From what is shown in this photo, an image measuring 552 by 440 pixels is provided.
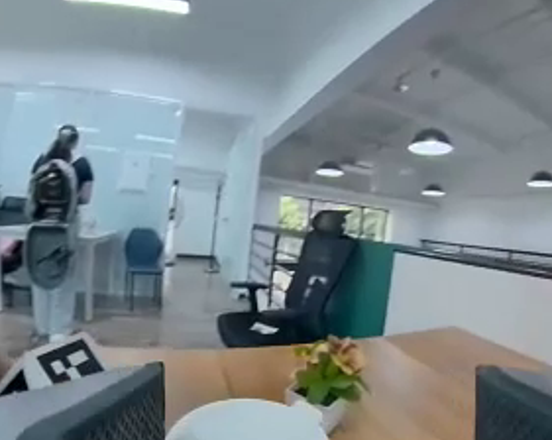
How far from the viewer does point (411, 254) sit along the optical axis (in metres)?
1.090

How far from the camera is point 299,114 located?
9.663 ft

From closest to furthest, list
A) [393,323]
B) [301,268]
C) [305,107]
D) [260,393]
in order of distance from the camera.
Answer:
[260,393] < [393,323] < [301,268] < [305,107]

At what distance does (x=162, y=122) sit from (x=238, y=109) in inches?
39.06

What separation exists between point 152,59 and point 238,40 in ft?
3.834

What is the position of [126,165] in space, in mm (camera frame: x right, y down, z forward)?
(-1842, -658, 3490)

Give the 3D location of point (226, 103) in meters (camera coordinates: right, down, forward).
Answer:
(-0.660, -1.522, 3.749)

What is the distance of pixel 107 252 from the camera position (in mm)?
3273

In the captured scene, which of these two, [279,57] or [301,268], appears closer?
[301,268]

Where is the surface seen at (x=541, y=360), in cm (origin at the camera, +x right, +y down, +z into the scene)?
(67.0, 36.7, 54.2)

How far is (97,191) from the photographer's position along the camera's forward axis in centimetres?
339.2

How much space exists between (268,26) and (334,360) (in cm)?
413.5

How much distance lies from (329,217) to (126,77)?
3.297m

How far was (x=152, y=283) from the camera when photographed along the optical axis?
11.195 feet

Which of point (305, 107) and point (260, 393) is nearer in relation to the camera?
point (260, 393)

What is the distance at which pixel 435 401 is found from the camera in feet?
1.411

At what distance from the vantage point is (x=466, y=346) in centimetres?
66.8

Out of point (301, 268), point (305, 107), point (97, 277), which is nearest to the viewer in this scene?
point (301, 268)

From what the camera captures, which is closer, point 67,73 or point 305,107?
point 305,107

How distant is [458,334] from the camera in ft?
2.487

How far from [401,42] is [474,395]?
1773 mm

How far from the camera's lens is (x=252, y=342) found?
141.3cm

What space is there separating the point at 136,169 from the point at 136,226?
0.695 metres
